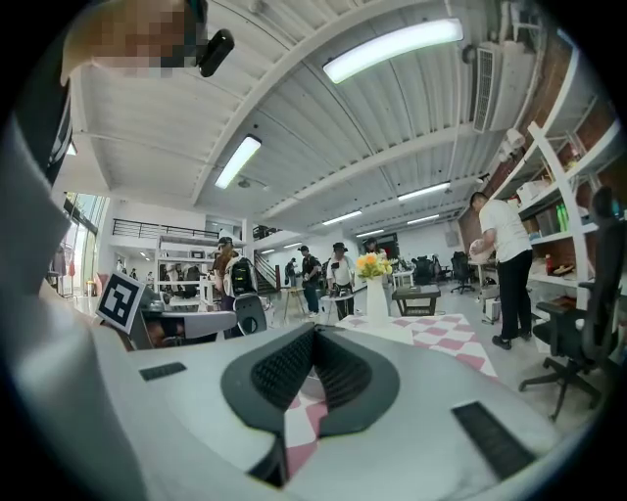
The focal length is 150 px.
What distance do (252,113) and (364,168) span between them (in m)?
2.006

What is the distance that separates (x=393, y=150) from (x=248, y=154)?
229.7cm

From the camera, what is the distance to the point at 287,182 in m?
2.999

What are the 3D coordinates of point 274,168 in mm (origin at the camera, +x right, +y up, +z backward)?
(-727, 1443, -2521)

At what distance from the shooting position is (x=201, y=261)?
103.51 inches

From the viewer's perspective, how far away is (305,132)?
1.812 meters

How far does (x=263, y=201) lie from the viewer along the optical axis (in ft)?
12.072

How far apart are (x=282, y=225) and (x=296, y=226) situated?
556 mm

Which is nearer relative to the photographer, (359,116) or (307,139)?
(359,116)

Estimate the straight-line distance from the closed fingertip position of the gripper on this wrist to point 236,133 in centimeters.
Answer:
246.5

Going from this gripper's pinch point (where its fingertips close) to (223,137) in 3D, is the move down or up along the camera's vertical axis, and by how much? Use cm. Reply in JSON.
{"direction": "up", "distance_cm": 144.3}

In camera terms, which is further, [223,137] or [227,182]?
[227,182]

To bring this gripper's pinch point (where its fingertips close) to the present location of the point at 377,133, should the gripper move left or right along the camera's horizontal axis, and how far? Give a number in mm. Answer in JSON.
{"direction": "right", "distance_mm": 990}

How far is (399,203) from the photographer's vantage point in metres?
4.003

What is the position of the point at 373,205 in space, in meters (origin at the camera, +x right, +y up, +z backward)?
(1.932, 1.290, -4.470)

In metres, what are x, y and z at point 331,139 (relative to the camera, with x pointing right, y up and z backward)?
(0.275, 1.644, -1.974)

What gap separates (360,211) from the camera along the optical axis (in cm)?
393.0

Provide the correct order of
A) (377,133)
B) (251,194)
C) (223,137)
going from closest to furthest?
1. (223,137)
2. (377,133)
3. (251,194)

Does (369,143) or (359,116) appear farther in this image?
(369,143)

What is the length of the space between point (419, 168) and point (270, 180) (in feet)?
10.793

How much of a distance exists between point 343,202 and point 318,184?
132.7cm

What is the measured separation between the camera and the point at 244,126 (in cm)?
154.2

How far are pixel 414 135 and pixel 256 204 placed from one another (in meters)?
3.890

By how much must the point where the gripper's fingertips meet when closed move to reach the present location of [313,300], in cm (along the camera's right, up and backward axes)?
(-1.2, -133.3, -346.1)

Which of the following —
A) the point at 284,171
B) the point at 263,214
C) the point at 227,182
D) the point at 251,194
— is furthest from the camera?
the point at 263,214

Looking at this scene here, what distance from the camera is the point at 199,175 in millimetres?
2279

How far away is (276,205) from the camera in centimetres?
401.0
